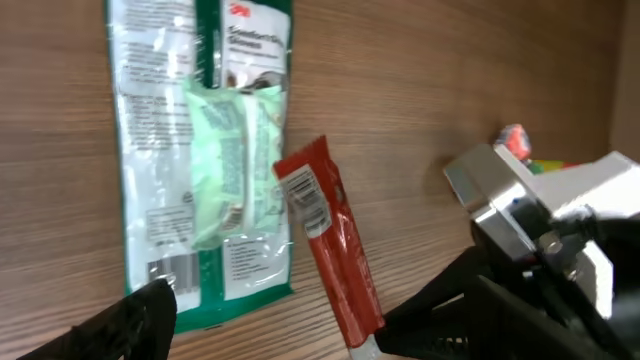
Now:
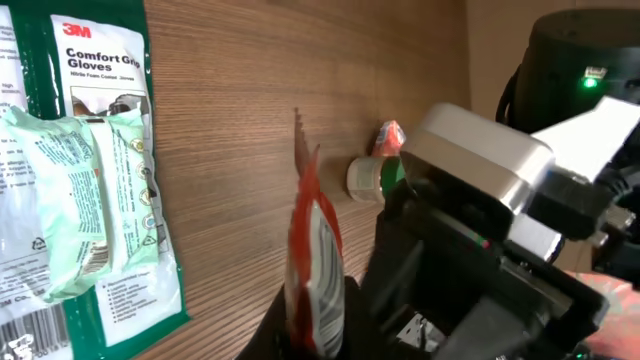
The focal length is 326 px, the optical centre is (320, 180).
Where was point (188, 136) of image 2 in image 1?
[314, 117]
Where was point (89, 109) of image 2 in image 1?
[238, 82]
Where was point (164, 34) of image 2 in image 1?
[306, 17]
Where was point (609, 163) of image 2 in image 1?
out of view
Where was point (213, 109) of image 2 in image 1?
[339, 93]
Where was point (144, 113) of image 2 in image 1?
[282, 90]
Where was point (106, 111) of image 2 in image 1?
[251, 85]
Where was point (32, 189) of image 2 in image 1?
[188, 149]
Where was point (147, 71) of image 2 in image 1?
[288, 51]
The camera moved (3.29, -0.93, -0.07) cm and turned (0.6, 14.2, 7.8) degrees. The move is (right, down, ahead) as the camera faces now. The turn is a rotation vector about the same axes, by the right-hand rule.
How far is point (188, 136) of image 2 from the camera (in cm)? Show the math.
In image 1: (314, 117)
Lens distortion: small
Without the rotation = (314, 117) rotated by (-0.6, -14.2, -7.8) degrees = (223, 125)
Parallax in x = 223 − 188 = 35 px
Pixels from centre = 223 − 320 = -97 px
Depth = (focal length × move right − pixels from centre × move ahead) / parallax = (326 × 3.29 − (-97) × (-0.07)) / 35 = (1072.54 − 6.79) / 35 = 1065.75 / 35 = 30.4 cm
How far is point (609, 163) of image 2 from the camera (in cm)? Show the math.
In image 1: out of view, so can't triangulate
Depth ≈ 10.0 cm
